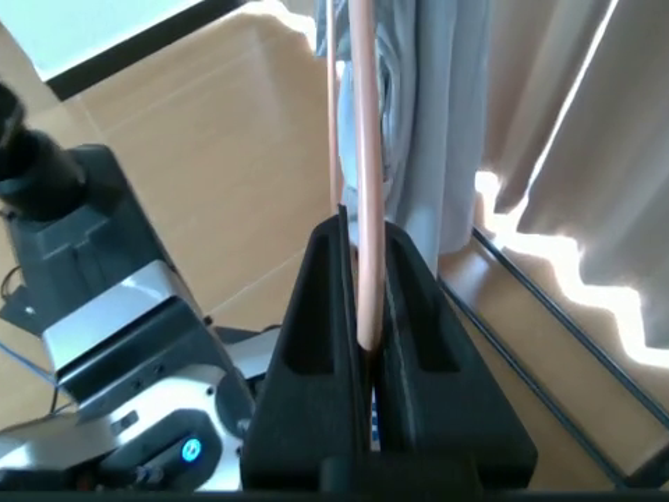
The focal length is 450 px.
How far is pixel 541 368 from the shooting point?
0.97m

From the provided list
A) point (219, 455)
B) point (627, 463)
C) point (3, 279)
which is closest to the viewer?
point (219, 455)

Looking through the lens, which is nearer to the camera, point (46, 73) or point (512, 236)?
point (512, 236)

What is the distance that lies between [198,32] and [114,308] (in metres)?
1.50

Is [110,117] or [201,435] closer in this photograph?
[201,435]

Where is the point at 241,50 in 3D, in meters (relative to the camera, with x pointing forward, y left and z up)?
(1.555, 0.321, 0.692)

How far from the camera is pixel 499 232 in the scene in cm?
111.7

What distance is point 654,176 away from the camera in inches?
30.45

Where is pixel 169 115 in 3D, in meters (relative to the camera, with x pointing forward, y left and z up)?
(1.491, 0.550, 0.452)

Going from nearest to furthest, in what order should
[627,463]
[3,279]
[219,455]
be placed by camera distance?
[219,455] → [627,463] → [3,279]

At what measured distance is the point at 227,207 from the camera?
1291 millimetres

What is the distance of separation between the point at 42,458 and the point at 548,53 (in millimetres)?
887

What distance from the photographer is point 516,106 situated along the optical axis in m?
0.90

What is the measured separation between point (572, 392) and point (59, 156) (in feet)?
3.29

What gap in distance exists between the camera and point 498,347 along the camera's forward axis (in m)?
1.00

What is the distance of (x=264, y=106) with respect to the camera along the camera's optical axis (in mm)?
1426

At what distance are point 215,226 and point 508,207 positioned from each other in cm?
78.1

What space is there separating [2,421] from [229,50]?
1304 mm

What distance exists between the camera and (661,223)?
2.691 ft

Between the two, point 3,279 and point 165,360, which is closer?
point 165,360

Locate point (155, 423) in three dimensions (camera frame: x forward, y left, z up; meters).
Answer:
(0.411, 0.165, -0.159)

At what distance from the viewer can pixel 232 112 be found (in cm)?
144.5

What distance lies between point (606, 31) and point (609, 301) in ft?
1.91
